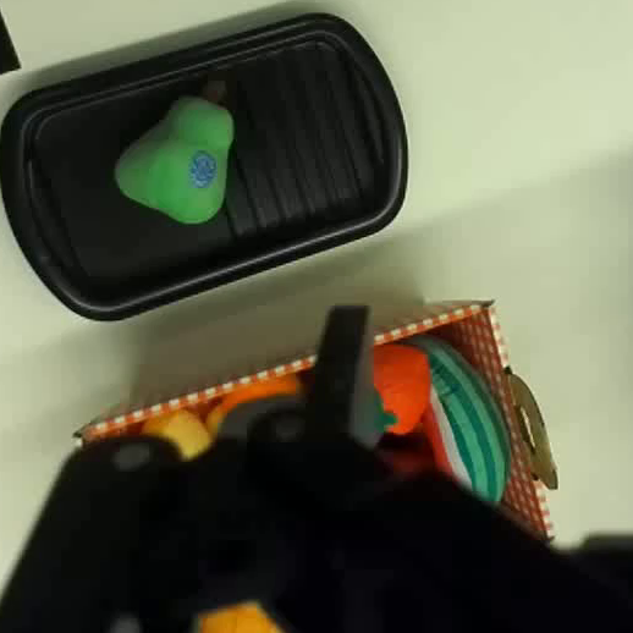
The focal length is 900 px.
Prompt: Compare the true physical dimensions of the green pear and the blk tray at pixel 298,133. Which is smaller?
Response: the green pear

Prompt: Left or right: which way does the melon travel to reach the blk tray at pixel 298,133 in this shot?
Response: left

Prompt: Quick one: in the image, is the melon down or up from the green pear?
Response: down

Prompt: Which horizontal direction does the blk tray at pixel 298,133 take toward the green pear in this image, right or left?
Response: left

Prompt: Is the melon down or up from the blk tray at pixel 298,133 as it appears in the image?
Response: down

